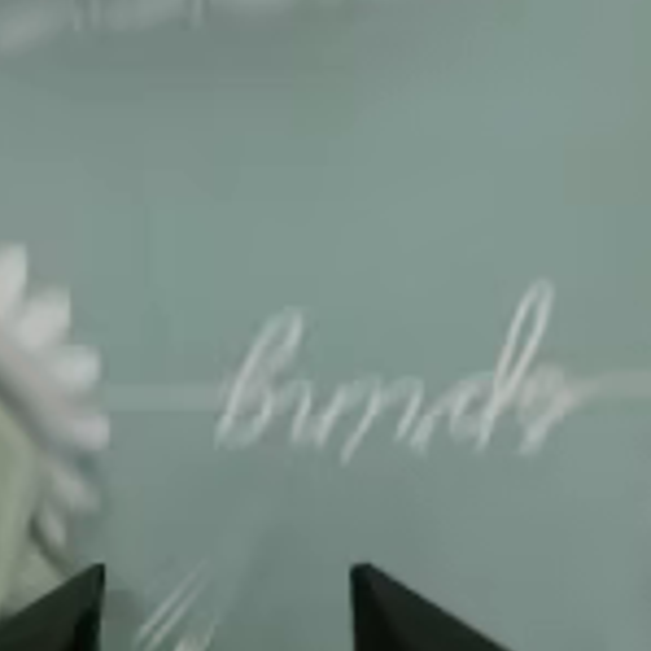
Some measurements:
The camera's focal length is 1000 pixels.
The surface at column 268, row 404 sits 30.5 cm from the camera.
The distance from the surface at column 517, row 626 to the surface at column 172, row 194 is 16.4 cm.
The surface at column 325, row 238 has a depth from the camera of 28.9 cm.
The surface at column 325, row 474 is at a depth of 30.4 cm.
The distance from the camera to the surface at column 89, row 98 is 29.5 cm.
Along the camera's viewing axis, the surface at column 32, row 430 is 32.7 cm out.
